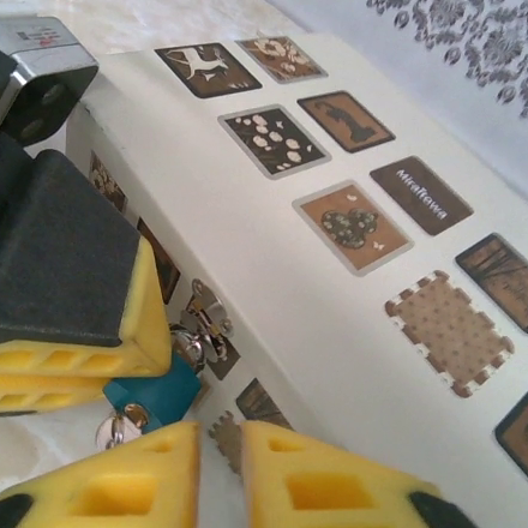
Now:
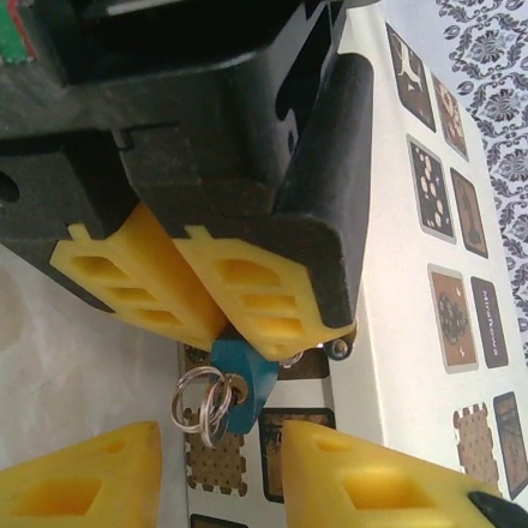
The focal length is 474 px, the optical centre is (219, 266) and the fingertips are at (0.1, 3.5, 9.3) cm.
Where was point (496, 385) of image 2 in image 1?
[455, 244]
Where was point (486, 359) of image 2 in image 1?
[427, 230]
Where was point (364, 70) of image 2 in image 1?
[44, 163]
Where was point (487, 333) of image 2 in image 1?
[420, 205]
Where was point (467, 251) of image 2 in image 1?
[354, 154]
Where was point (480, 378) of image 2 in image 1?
[421, 252]
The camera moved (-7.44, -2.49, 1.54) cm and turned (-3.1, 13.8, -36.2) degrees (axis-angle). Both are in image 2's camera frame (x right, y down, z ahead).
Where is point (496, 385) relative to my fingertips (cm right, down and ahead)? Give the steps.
Same point in image 1: (455, 244)
Lens distortion: small
Without the rotation = (455, 244) rotated by (3.1, -13.8, 36.2) degrees = (310, 321)
Shift in x = 310 − 496 = -186 px
Pixels from centre = 310 − 219 = 91 px
Depth = (focal length × move right − pixels from centre × move ahead) / shift = (474 × (-7.44) − 91 × 1.54) / (-186) = (-3526.56 − 140.14) / (-186) = -3666.7 / (-186) = 19.7 cm
Right of the camera = (x − centre x) × depth / focal length = (496 − 219) × 19.7 / 474 = 11.5 cm
Down from the camera = (y − centre y) × depth / focal length = (385 − 266) × 19.7 / 474 = 4.9 cm
From the fingertips = (right, down, depth) − fingertips = (11.5, 4.9, 19.7) − (0.1, 3.5, 9.3) = (11.4, 1.4, 10.4) cm
Between the fingers? no
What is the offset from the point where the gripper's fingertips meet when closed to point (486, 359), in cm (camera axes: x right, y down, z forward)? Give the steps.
Same point in image 1: (427, 230)
Lens distortion: small
Without the rotation = (427, 230) rotated by (3.1, -13.8, 36.2) degrees = (299, 296)
Shift in x = 299 − 486 = -187 px
Pixels from centre = 299 − 219 = 80 px
Depth = (focal length × move right − pixels from centre × move ahead) / shift = (474 × (-7.44) − 80 × 1.54) / (-187) = (-3526.56 − 123.2) / (-187) = -3649.76 / (-187) = 19.5 cm
Right of the camera = (x − centre x) × depth / focal length = (486 − 219) × 19.5 / 474 = 11.0 cm
Down from the camera = (y − centre y) × depth / focal length = (359 − 266) × 19.5 / 474 = 3.8 cm
From the fingertips = (right, down, depth) − fingertips = (11.0, 3.8, 19.5) − (0.1, 3.5, 9.3) = (10.9, 0.3, 10.2) cm
Between the fingers? no
